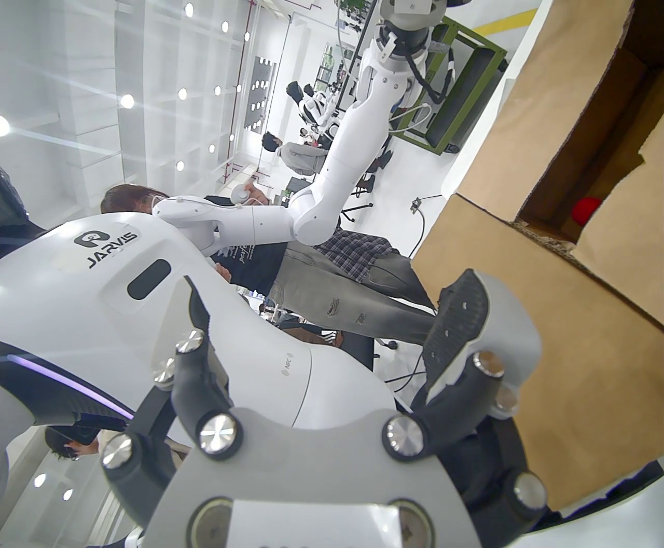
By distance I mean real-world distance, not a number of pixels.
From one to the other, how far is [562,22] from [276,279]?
82.6 centimetres

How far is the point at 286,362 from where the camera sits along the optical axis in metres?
0.377

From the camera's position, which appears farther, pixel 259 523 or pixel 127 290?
pixel 127 290

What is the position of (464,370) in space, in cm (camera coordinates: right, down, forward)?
(4.1, 3.0, 6.9)

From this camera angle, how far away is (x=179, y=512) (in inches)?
1.77

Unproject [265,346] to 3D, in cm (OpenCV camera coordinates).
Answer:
(-8.3, 12.4, 37.6)

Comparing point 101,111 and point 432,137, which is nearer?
point 432,137

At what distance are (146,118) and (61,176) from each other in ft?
5.050

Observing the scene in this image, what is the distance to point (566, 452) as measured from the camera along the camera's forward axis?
13.0 centimetres

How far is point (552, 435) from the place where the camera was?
141mm

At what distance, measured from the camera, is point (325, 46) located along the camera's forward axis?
14.849 ft

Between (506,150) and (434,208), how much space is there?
5.324 feet

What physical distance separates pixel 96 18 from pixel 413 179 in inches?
170.24

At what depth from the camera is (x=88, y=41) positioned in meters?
2.787

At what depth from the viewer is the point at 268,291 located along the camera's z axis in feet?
2.907

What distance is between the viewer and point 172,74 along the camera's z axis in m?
3.950

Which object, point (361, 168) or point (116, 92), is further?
point (116, 92)
